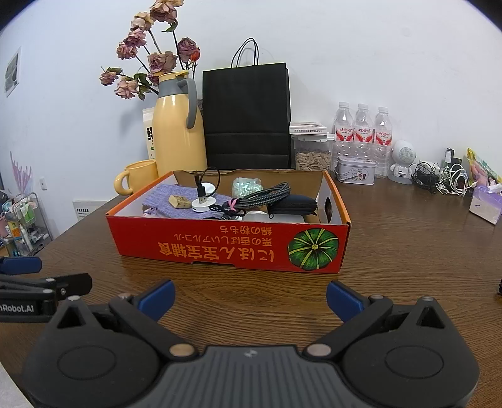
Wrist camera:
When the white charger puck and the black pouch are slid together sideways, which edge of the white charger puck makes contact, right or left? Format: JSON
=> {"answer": "right"}
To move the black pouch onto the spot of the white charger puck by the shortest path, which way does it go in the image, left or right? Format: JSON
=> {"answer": "left"}
